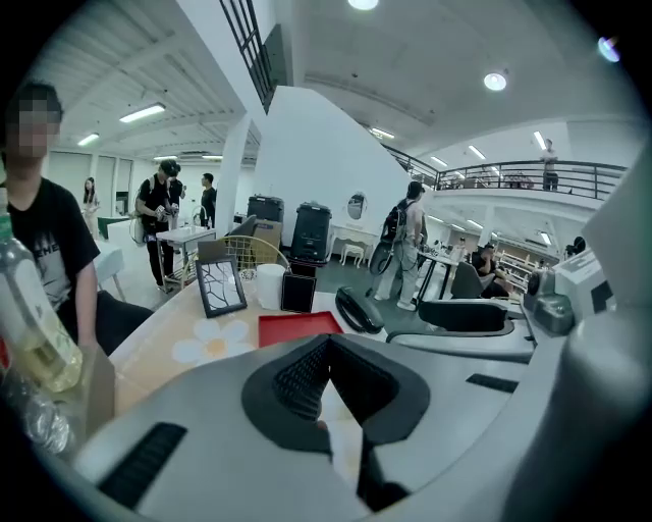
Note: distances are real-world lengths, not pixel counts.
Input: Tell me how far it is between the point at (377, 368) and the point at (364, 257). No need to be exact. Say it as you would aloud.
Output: Three hundred twenty-nine centimetres
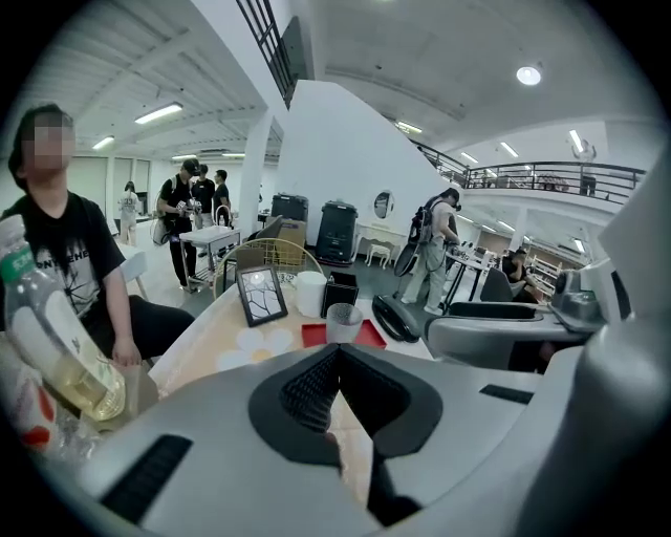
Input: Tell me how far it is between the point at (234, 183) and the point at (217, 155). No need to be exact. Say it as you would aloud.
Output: One hundred eight centimetres
